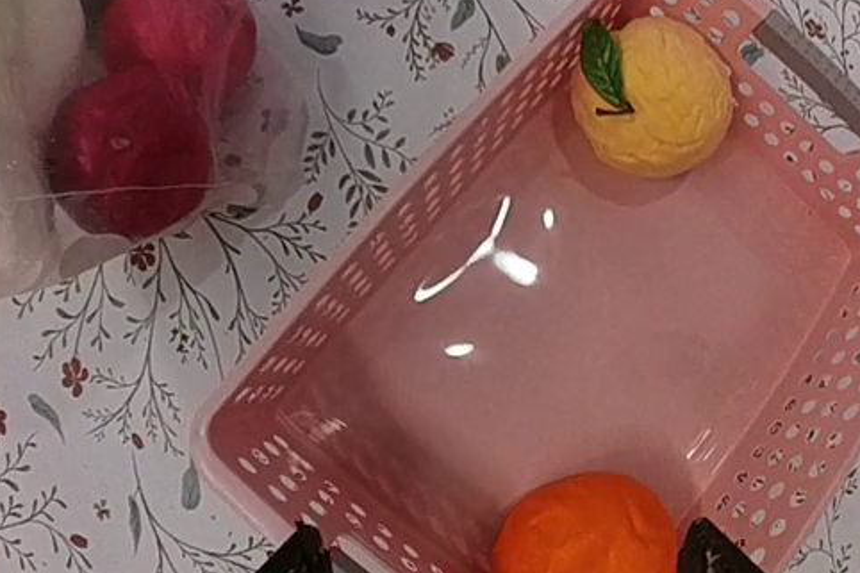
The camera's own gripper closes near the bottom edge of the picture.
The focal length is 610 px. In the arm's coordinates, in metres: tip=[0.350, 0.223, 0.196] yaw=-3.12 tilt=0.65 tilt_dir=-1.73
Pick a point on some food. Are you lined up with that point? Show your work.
Food: pixel (586, 548)
Going straight down, the gripper lands at: (449, 435)
Offset right in the image ≈ 0.050 m
Offset up in the image ≈ -0.043 m
Image right, in the arm's axes = (cos(yaw), sin(yaw)) = (cos(-3.12), sin(-3.12)) = (-1.000, -0.022)
Image up, in the arm's axes = (-sin(yaw), cos(yaw)) = (0.022, -1.000)
Move = offset right · image right + offset up · image up = 0.050 · (-1.000, -0.022) + (-0.043) · (0.022, -1.000) = (-0.051, 0.042) m
Target = tip + move = (0.350, 0.223) + (-0.051, 0.042) = (0.299, 0.265) m
Distance to move = √((-0.051)² + 0.042²) = 0.066 m
Lined up (within 0.02 m)? 0.066 ≥ 0.02, so no
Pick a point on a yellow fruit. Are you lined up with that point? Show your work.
Yellow fruit: pixel (677, 81)
Going straight down, the gripper lands at: (449, 435)
Offset right in the image ≈ 0.091 m
Offset up in the image ≈ 0.143 m
Image right, in the arm's axes = (cos(yaw), sin(yaw)) = (cos(-3.12), sin(-3.12)) = (-1.000, -0.022)
Image up, in the arm's axes = (-sin(yaw), cos(yaw)) = (0.022, -1.000)
Move = offset right · image right + offset up · image up = 0.091 · (-1.000, -0.022) + 0.143 · (0.022, -1.000) = (-0.088, -0.145) m
Target = tip + move = (0.350, 0.223) + (-0.088, -0.145) = (0.262, 0.078) m
Distance to move = √((-0.088)² + (-0.145)²) = 0.170 m
Lined up (within 0.02 m)? 0.170 ≥ 0.02, so no
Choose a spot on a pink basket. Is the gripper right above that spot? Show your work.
Pink basket: pixel (546, 316)
Going straight down, the gripper lands at: (449, 435)
Offset right in the image ≈ 0.047 m
Offset up in the image ≈ 0.055 m
Image right, in the arm's axes = (cos(yaw), sin(yaw)) = (cos(-3.12), sin(-3.12)) = (-1.000, -0.022)
Image up, in the arm's axes = (-sin(yaw), cos(yaw)) = (0.022, -1.000)
Move = offset right · image right + offset up · image up = 0.047 · (-1.000, -0.022) + 0.055 · (0.022, -1.000) = (-0.046, -0.056) m
Target = tip + move = (0.350, 0.223) + (-0.046, -0.056) = (0.304, 0.167) m
Distance to move = √((-0.046)² + (-0.056)²) = 0.072 m
Lined up (within 0.02 m)? 0.072 ≥ 0.02, so no
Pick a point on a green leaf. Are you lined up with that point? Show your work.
Green leaf: pixel (602, 59)
Going straight down, the gripper lands at: (449, 435)
Offset right in the image ≈ 0.061 m
Offset up in the image ≈ 0.155 m
Image right, in the arm's axes = (cos(yaw), sin(yaw)) = (cos(-3.12), sin(-3.12)) = (-1.000, -0.022)
Image up, in the arm's axes = (-sin(yaw), cos(yaw)) = (0.022, -1.000)
Move = offset right · image right + offset up · image up = 0.061 · (-1.000, -0.022) + 0.155 · (0.022, -1.000) = (-0.058, -0.156) m
Target = tip + move = (0.350, 0.223) + (-0.058, -0.156) = (0.292, 0.067) m
Distance to move = √((-0.058)² + (-0.156)²) = 0.166 m
Lined up (within 0.02 m)? 0.166 ≥ 0.02, so no
